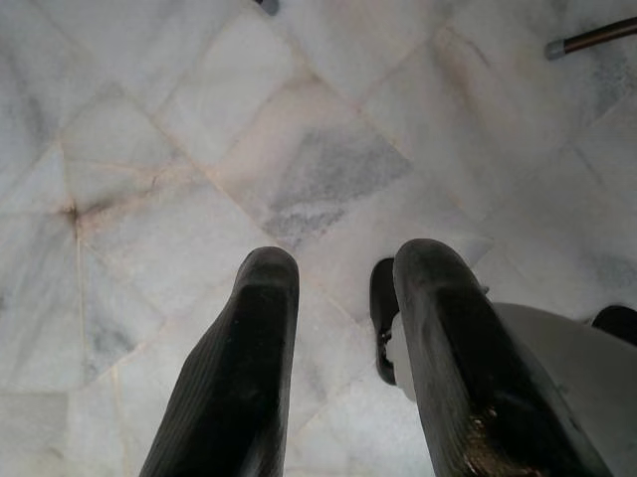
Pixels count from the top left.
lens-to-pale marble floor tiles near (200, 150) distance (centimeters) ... 67
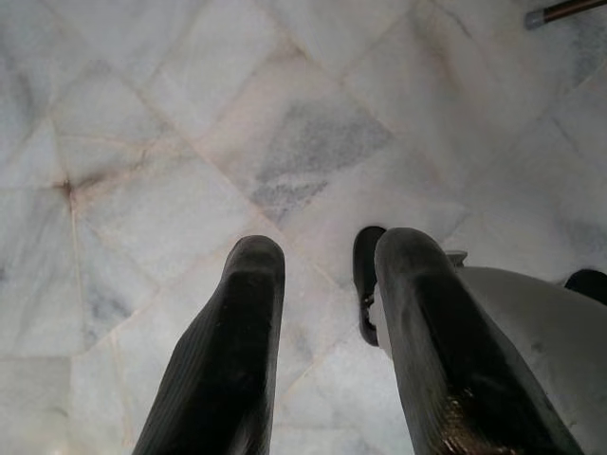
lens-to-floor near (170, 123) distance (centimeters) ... 66
